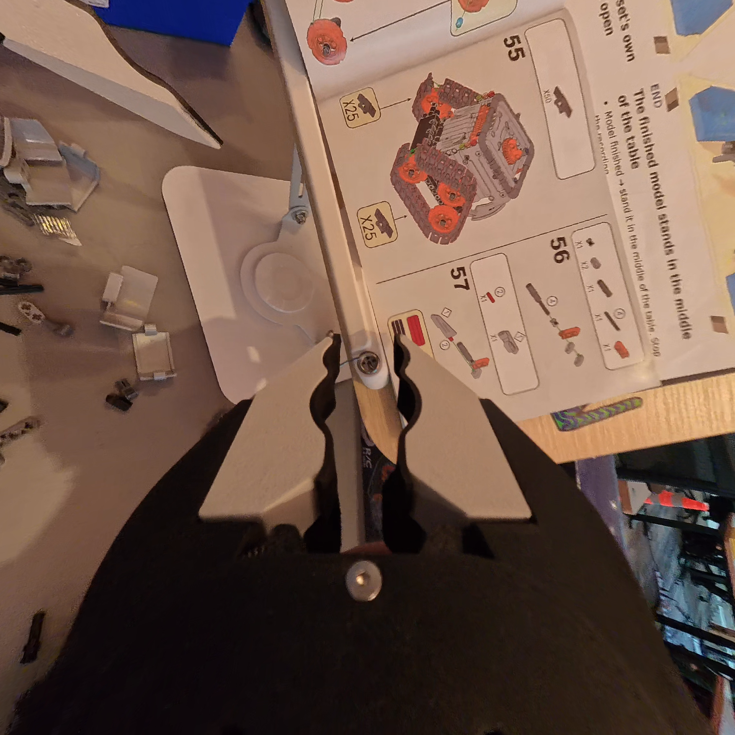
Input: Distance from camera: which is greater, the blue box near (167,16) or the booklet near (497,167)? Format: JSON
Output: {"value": "blue box"}
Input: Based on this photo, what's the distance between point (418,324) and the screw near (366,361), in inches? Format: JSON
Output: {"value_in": 1.3}
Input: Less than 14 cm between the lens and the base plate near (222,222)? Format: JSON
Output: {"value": false}
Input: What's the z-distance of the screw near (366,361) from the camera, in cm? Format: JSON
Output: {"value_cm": 15.5}
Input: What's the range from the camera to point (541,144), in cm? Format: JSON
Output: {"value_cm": 14.8}
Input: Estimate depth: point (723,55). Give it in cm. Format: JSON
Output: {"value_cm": 14.1}
